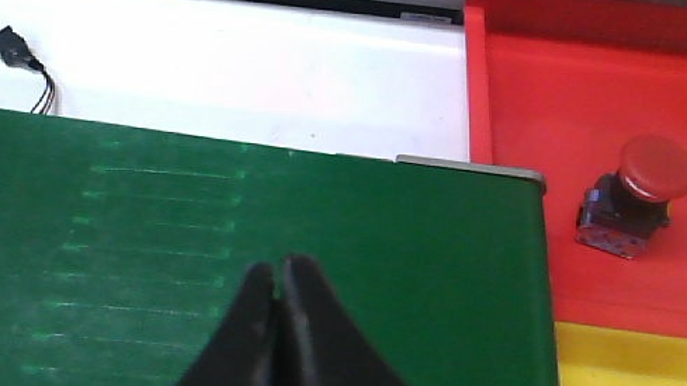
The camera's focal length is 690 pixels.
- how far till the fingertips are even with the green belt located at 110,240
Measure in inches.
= 8
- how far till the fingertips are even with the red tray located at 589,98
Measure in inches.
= 14
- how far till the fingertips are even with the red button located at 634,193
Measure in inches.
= 9
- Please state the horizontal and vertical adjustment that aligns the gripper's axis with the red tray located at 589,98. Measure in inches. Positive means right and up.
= [+8, -3]
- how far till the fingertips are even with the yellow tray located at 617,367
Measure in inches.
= 8
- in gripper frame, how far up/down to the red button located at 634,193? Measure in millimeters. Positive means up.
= -87
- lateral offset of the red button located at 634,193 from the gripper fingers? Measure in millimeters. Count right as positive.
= +184
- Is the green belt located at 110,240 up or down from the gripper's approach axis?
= down
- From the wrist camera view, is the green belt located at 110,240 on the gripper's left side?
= Yes.
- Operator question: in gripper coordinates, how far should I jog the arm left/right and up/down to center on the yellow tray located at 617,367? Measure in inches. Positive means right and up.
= [+7, -7]
